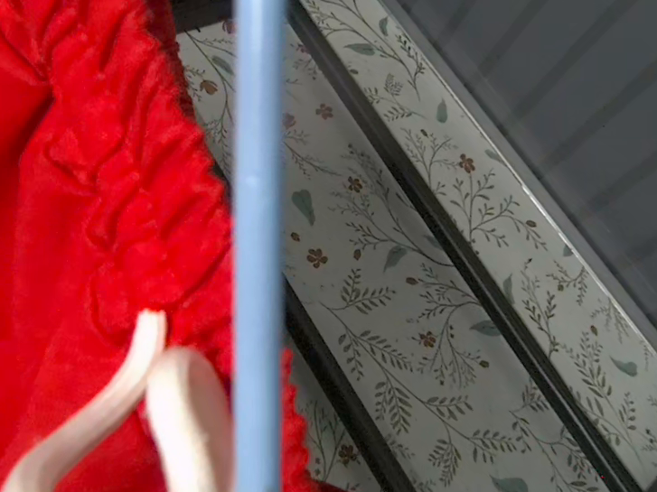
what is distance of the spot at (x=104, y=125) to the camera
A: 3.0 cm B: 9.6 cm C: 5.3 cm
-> B
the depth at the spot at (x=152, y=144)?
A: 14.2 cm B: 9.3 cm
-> B
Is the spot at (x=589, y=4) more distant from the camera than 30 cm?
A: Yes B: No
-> A
